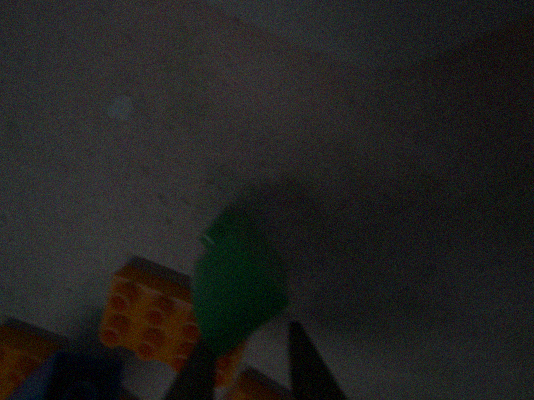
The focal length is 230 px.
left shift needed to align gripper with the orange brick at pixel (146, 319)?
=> Yes
